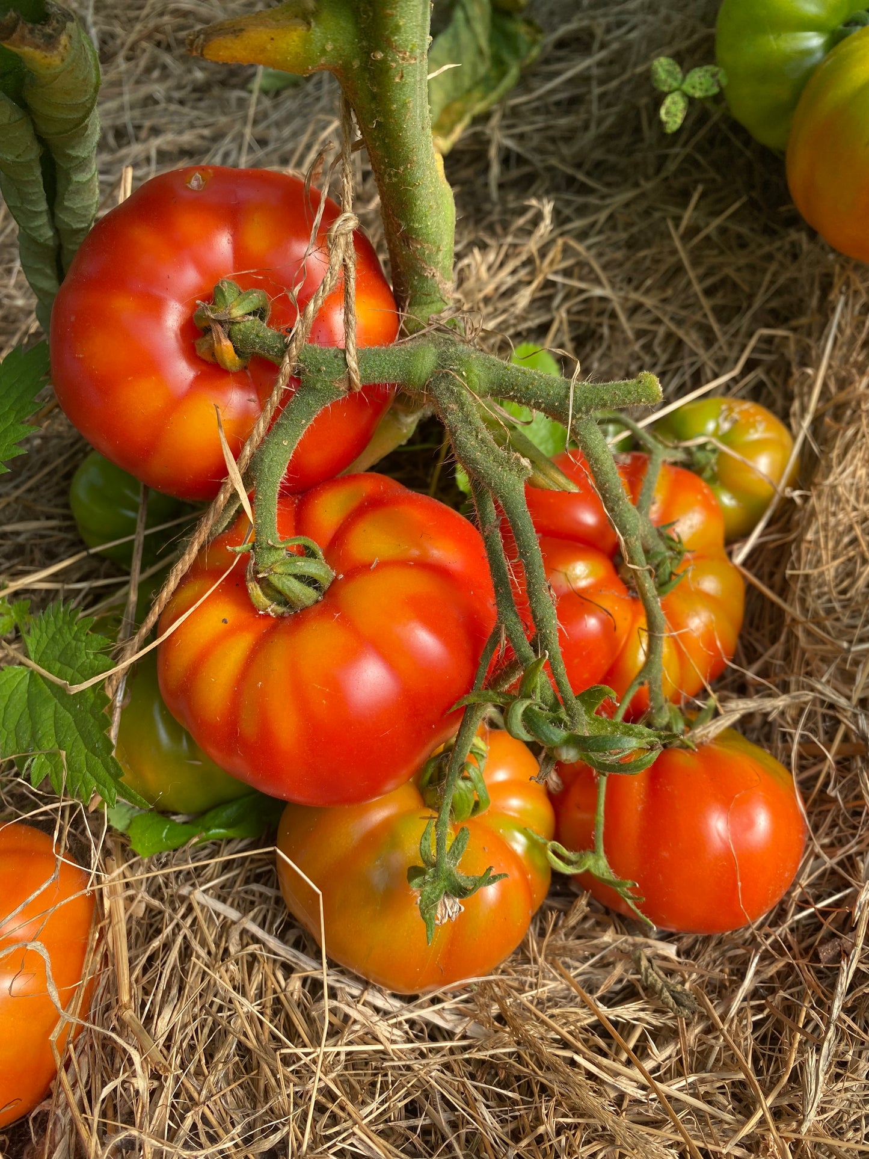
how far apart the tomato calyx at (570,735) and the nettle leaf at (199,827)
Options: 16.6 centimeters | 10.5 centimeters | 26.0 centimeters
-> 16.6 centimeters
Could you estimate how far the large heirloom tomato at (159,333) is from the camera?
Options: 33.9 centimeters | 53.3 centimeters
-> 33.9 centimeters
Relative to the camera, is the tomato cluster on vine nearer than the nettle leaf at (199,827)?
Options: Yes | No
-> Yes
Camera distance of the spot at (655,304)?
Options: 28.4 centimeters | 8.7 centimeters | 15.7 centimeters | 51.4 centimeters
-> 51.4 centimeters
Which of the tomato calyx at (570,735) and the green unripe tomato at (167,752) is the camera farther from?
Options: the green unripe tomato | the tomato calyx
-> the green unripe tomato
